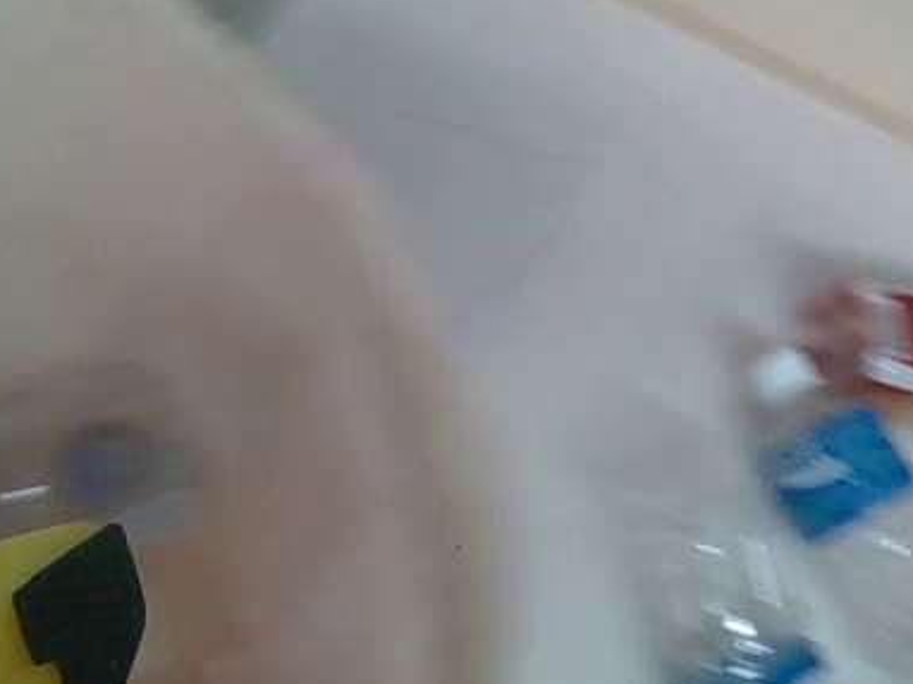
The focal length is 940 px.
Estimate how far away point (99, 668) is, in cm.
8.8
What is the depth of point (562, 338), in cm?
49.1
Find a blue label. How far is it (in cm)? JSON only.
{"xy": [842, 469], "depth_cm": 43.2}
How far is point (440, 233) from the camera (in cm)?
50.4
